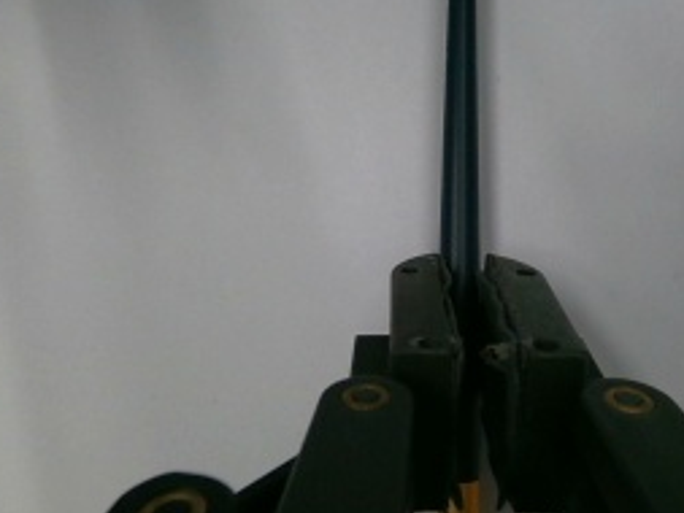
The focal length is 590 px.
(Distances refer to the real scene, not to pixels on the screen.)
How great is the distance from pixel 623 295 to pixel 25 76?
0.488 feet

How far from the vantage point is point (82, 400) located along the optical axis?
132mm

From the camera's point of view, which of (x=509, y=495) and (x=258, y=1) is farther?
(x=258, y=1)

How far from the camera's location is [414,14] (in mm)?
133

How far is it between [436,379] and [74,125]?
0.12 m

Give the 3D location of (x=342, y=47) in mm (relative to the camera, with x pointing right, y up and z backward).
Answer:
(0, 48, -135)

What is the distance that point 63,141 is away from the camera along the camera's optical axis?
147 mm

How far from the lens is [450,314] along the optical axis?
78 mm

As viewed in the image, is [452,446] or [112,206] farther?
[112,206]

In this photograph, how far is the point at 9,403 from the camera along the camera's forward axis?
0.14m

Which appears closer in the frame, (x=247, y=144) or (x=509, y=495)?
(x=509, y=495)

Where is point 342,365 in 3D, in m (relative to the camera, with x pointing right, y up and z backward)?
(0.000, -0.022, -0.120)

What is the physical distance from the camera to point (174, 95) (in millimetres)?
143

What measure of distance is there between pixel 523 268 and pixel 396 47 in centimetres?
6.8

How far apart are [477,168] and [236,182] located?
2.10 inches

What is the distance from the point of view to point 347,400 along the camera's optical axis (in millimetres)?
66

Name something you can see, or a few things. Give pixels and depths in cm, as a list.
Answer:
- dark shaft (458, 98): 10.8 cm

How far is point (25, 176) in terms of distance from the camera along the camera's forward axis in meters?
0.15
